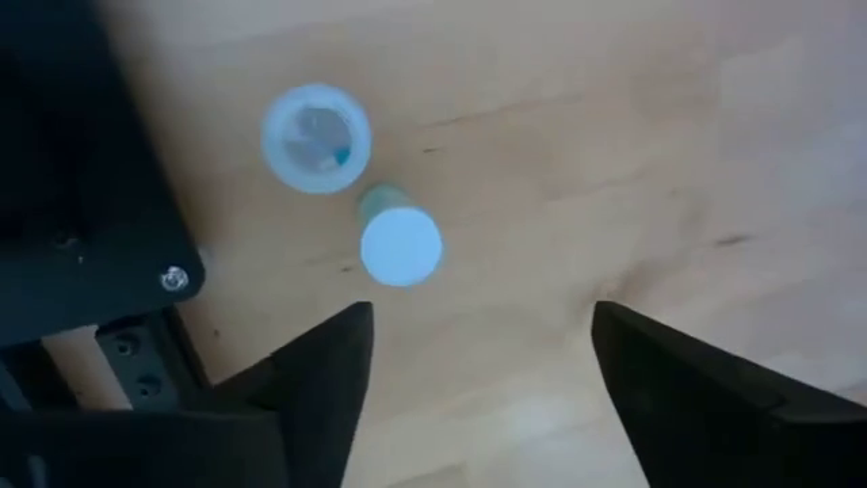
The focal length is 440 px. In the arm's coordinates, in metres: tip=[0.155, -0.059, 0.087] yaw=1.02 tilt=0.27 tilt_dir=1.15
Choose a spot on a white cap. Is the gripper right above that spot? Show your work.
White cap: at (400, 247)
Where the gripper would land: (437, 270)
Error right in the picture ≈ -0.012 m
Error up in the picture ≈ 0.009 m
Picture right, in the arm's axes = (cos(yaw), sin(yaw)) = (cos(1.02), sin(1.02)) = (0.523, 0.852)
Picture up, in the arm's axes = (-sin(yaw), cos(yaw)) = (-0.852, 0.523)
Move = error right × picture right + error up × picture up = -0.012 × (0.523, 0.852) + 0.009 × (-0.852, 0.523) = (-0.014, -0.006) m
New position = tip + move = (0.155, -0.059) + (-0.014, -0.006) = (0.141, -0.065) m
Length of the move = √((-0.014)² + (-0.006)²) = 0.015 m
Lined up (within 0.02 m)? 0.015 < 0.02, so yes
